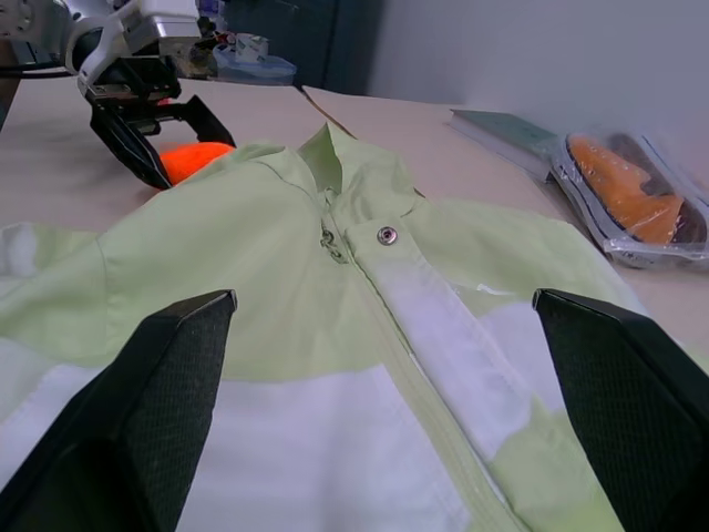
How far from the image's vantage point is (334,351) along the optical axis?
8.96 inches

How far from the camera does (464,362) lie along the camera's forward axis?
0.240 m

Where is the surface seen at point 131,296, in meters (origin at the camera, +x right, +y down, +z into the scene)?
(-0.097, 0.014, 0.195)

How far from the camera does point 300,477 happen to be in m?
0.168

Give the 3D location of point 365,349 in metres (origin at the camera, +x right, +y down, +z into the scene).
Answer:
(0.008, 0.046, 0.236)

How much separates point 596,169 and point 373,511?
493 mm

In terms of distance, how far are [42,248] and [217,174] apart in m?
0.119

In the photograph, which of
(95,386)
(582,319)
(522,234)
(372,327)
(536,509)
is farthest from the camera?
(522,234)

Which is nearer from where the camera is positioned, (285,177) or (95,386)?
(95,386)

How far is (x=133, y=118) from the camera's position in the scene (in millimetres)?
342

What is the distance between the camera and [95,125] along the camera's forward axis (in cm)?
32.8

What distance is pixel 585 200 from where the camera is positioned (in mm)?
485

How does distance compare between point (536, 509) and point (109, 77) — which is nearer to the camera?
point (536, 509)

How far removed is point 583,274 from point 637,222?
180 millimetres

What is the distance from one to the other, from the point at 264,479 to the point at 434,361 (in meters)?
0.112

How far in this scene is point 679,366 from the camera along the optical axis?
6.4 centimetres

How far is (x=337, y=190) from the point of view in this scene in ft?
1.239

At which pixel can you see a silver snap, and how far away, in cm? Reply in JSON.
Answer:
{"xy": [386, 236], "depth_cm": 33.6}
